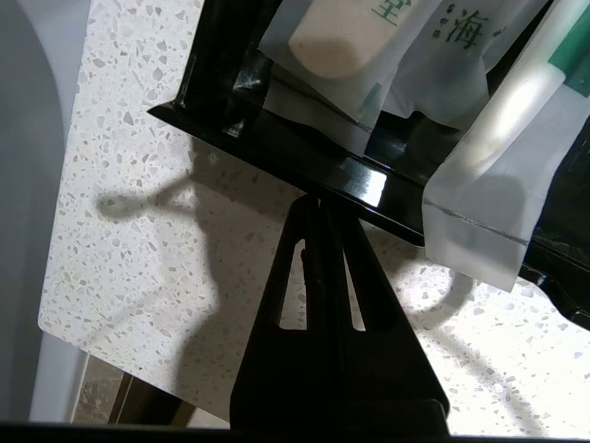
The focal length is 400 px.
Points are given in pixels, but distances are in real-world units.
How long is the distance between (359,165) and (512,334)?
0.376 feet

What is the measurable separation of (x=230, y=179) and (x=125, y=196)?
0.055 metres

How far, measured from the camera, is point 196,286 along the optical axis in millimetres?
204

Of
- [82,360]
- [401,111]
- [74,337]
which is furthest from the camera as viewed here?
[82,360]

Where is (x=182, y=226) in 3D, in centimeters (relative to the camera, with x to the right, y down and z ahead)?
(-5.4, 0.2, 19.2)

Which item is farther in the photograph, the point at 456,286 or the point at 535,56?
the point at 456,286

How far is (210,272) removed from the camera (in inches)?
7.83

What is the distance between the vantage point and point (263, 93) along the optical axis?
149 mm

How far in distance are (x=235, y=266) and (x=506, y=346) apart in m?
0.133

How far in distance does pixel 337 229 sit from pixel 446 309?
9.9 centimetres

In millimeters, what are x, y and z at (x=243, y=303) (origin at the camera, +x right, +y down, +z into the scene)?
(-27, 42, 203)

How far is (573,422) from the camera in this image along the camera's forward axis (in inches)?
7.67

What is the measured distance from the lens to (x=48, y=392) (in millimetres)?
618

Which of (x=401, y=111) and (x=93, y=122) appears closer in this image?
(x=401, y=111)

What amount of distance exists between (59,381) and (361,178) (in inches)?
26.07

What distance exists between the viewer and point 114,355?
235 mm

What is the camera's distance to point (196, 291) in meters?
0.205

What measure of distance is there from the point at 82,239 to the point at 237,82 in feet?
0.396

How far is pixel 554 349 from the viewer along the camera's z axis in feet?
0.603

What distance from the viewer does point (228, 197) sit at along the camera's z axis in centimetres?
18.1

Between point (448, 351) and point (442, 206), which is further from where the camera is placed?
point (448, 351)

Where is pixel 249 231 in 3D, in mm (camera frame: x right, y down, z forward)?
(-21, 5, 186)

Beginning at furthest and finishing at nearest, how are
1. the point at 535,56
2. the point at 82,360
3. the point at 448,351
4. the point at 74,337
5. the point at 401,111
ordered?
the point at 82,360 → the point at 74,337 → the point at 448,351 → the point at 401,111 → the point at 535,56
